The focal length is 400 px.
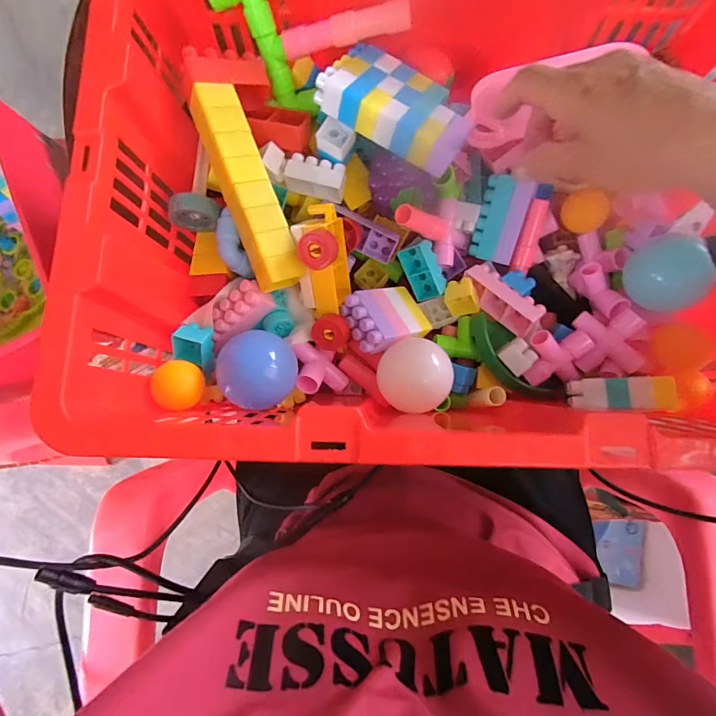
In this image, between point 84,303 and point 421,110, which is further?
point 421,110

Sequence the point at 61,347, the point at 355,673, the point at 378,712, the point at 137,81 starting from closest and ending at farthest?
the point at 378,712, the point at 355,673, the point at 61,347, the point at 137,81

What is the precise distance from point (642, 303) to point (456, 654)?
279mm

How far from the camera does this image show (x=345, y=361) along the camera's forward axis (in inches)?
13.55

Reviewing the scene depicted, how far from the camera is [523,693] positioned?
0.189 meters

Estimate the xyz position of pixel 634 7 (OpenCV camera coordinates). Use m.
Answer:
(0.205, -0.260, 0.299)

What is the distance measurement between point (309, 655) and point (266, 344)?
0.623 feet

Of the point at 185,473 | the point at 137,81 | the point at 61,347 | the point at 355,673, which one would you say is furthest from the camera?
the point at 185,473

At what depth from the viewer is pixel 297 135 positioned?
12.77 inches

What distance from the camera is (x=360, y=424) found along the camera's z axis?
0.218 m

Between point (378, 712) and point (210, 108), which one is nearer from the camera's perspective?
point (378, 712)

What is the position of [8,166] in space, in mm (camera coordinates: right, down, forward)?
(-329, -180, 380)

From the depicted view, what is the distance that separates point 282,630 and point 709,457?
24.1 cm

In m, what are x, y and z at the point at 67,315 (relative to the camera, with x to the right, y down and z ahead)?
(-0.164, -0.024, 0.228)

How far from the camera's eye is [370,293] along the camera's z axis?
0.322 m

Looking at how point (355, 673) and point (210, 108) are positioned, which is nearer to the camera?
point (355, 673)

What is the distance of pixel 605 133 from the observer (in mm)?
214

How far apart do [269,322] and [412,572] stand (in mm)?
212

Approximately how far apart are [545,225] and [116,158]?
0.331m

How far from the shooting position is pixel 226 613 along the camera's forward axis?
0.216 metres

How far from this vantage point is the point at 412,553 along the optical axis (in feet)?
0.968

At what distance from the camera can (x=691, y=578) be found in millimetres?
335

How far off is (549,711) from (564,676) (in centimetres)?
1.9
